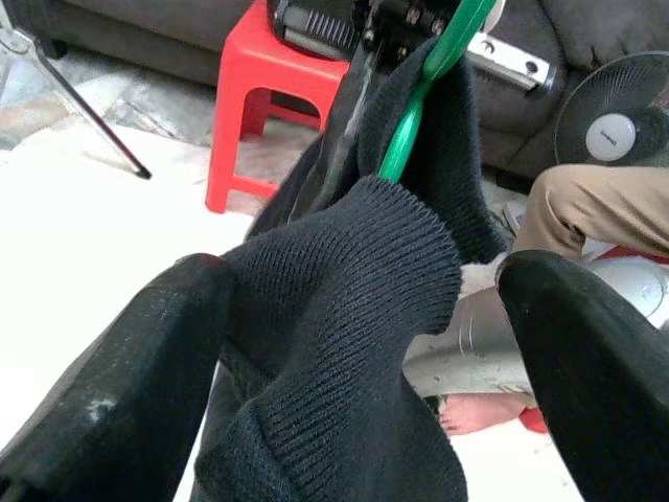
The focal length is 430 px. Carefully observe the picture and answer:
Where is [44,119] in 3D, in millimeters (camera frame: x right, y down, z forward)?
(-804, -354, 1140)

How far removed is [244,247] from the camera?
0.108 metres

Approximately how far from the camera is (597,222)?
778 millimetres

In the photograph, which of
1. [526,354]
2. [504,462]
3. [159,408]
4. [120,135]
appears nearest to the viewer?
[159,408]

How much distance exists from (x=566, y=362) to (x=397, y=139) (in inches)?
2.43

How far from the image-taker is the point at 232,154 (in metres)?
0.961

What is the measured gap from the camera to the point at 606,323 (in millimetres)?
68

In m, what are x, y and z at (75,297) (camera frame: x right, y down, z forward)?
(-0.554, 0.102, 0.880)

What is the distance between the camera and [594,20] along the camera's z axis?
100.6 centimetres

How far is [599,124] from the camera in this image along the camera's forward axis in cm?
104.0

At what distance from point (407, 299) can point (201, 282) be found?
0.135ft

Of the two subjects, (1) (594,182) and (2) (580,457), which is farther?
(1) (594,182)

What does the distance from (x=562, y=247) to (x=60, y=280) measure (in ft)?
3.400

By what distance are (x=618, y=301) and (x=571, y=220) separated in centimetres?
81.9

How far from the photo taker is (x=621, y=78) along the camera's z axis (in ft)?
3.239

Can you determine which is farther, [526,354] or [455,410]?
[455,410]

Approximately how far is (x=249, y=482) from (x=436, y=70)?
99mm

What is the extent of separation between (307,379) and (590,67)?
49.54 inches

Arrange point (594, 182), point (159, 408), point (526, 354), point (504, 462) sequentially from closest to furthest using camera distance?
1. point (159, 408)
2. point (526, 354)
3. point (594, 182)
4. point (504, 462)

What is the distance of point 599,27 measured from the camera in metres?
1.008

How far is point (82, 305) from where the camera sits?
873mm

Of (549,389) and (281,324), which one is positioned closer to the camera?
(549,389)

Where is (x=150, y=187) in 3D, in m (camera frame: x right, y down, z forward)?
(-0.485, -0.158, 1.078)
